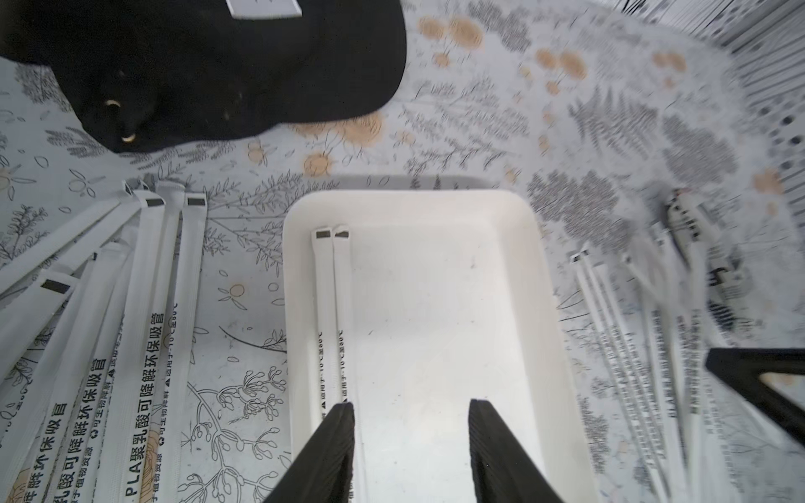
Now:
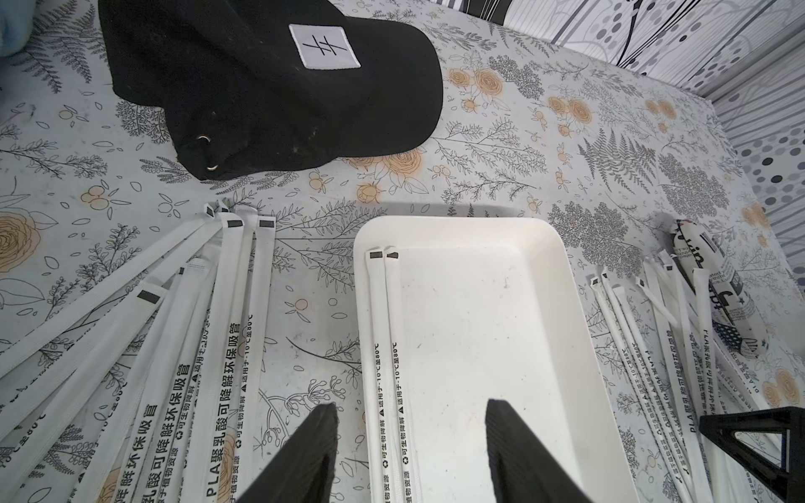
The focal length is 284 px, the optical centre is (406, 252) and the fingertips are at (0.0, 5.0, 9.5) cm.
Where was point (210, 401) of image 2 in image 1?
[128, 397]
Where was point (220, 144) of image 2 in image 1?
[129, 110]
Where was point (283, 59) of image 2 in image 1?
[192, 5]
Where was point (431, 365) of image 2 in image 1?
[383, 354]
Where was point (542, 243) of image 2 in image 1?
[513, 220]
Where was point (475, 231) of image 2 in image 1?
[438, 205]
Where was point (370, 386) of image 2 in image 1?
[312, 377]
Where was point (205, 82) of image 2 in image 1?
[100, 33]
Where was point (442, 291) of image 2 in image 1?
[398, 273]
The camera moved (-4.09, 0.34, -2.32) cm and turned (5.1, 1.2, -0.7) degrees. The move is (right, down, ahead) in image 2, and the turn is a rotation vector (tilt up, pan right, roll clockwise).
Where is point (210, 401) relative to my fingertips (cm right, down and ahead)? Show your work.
Same point in image 1: (128, 397)
Lens distortion: small
With the camera's turn undone = (128, 397) rotated by (-5.1, -1.2, 0.7) degrees = (99, 430)
Shift in x = 99 - 210 = -111 px
Pixels from centre = 99 - 406 = -307 px
Depth = (focal length × move right - pixels from centre × move ahead) / shift = (284 × (-4.09) - (-307) × (-2.32)) / (-111) = (-1161.56 - 712.24) / (-111) = -1873.8 / (-111) = 16.9 cm
Right of the camera ≈ -11.8 cm
Down from the camera ≈ 8.3 cm
Offset = (right, down, depth) - fingertips = (-11.8, 8.3, 16.9) - (0.0, 5.0, 9.5) = (-11.8, 3.3, 7.4) cm
Is that point where the fingertips would close? no
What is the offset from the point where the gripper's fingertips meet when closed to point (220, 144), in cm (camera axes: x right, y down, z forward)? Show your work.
Same point in image 1: (129, 110)
Lens distortion: small
With the camera's turn undone = (129, 110) rotated by (-5.1, -1.2, 0.7) degrees = (130, 135)
Shift in x = 130 - 220 = -90 px
Pixels from centre = 130 - 406 = -276 px
Depth = (focal length × move right - pixels from centre × move ahead) / shift = (284 × (-4.09) - (-276) × (-2.32)) / (-90) = (-1161.56 - 640.32) / (-90) = -1801.88 / (-90) = 20.0 cm
Right of the camera ≈ -13.1 cm
Down from the camera ≈ -7.2 cm
Offset = (right, down, depth) - fingertips = (-13.1, -7.2, 20.0) - (0.0, 5.0, 9.5) = (-13.1, -12.2, 10.5) cm
Is that point where the fingertips would close? no
